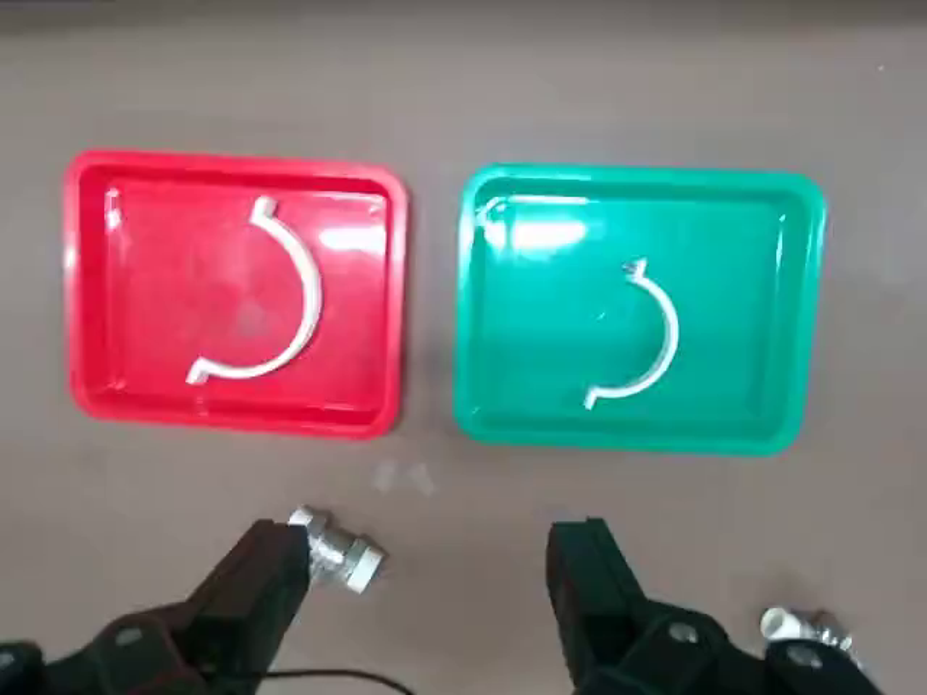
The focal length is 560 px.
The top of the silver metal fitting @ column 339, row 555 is 2 in above the tabletop.
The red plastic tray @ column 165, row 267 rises 1 in from the tabletop.
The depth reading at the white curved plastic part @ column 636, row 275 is 21 in.
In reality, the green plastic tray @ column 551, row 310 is 13 in wide.
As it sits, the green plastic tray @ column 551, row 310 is 1 in tall.
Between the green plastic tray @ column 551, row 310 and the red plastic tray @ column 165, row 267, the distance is 15 in.
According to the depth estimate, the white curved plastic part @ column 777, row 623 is 23 in from the camera.
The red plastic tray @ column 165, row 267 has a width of 13 in.
